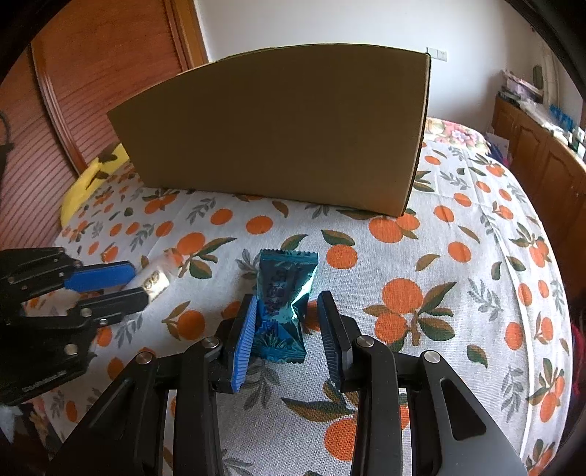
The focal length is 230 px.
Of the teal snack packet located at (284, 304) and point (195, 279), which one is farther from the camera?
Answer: point (195, 279)
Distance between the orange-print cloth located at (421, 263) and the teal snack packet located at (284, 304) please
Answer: 96 millimetres
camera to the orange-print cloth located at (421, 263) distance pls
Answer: 133 millimetres
